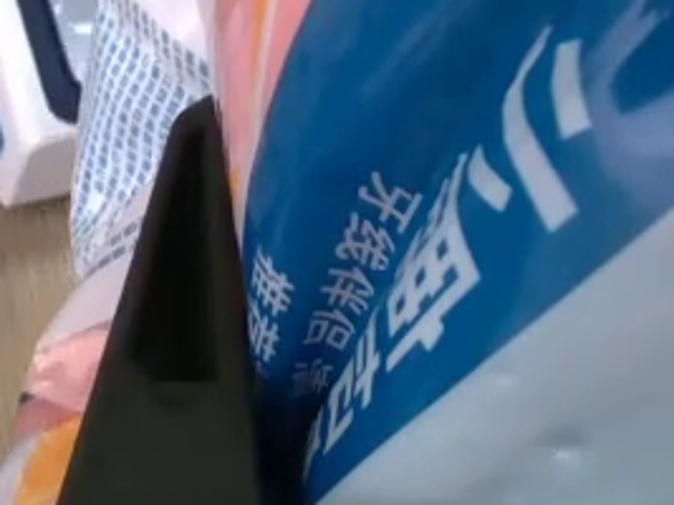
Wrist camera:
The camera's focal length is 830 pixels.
Input: Depth of the scanner at pixel 46,54 from the viewer? [meters] Number only.
Output: 0.269
Input: What distance is there between the surface at 140,349 and the surface at 11,82? [meters] Number only.
Output: 0.221
Input: Of the two, the surface at 160,104 and the surface at 586,491, which is closest to the camera?
Output: surface at 586,491
Input: Guess how far the surface at 359,496 is from the lens. [meters] Number only.
Output: 0.069
Input: Quick one: depth of the surface at 306,329? [meters] Number only.
Output: 0.075
